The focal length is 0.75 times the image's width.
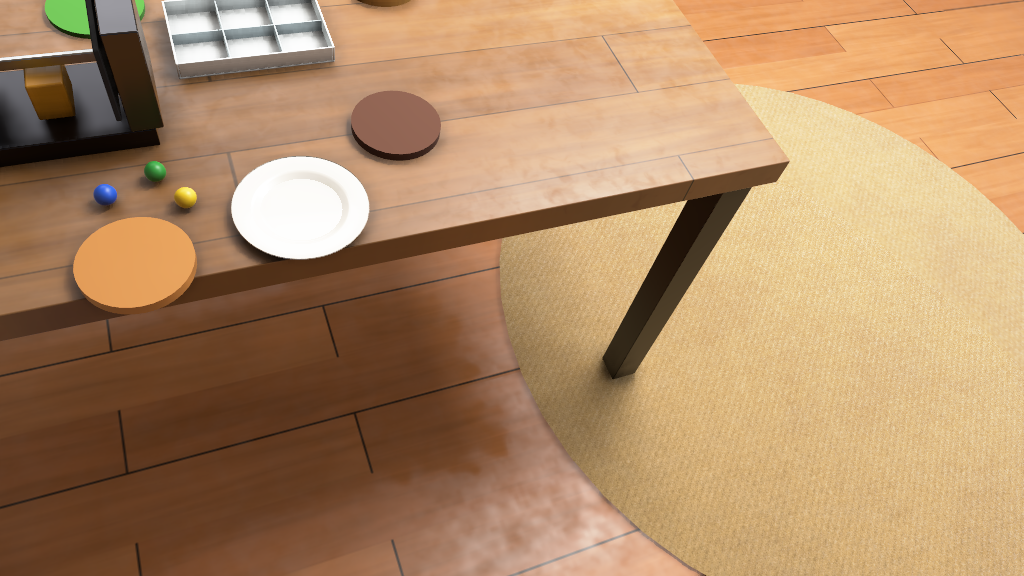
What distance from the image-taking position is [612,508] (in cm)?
162.0

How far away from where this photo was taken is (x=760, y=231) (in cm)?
213.3

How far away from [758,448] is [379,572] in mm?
875

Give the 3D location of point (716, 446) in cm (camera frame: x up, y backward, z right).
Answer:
(-35.5, -173.6, 45.9)

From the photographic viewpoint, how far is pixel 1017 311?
2.13m

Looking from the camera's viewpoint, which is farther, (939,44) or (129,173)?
(939,44)

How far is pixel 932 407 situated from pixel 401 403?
1.29 metres

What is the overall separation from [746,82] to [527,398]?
1397mm

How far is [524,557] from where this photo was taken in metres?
1.53

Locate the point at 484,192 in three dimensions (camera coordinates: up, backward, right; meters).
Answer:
(0.131, -1.066, -0.038)

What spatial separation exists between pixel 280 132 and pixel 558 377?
92.1 centimetres

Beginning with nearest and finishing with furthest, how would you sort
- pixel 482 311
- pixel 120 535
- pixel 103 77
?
pixel 103 77 → pixel 120 535 → pixel 482 311

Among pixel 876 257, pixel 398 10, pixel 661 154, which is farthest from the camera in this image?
pixel 876 257

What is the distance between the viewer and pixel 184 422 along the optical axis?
157.0 centimetres

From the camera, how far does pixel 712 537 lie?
5.299ft

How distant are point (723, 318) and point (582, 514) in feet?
2.12

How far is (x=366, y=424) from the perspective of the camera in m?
1.63

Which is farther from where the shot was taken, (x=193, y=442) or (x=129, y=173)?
(x=193, y=442)

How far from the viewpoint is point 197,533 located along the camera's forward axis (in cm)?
145.6

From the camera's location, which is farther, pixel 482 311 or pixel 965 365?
pixel 965 365

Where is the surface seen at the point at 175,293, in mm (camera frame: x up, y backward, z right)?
(-6, -887, -386)

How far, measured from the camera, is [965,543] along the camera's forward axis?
1.71 m

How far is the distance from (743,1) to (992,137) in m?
0.95
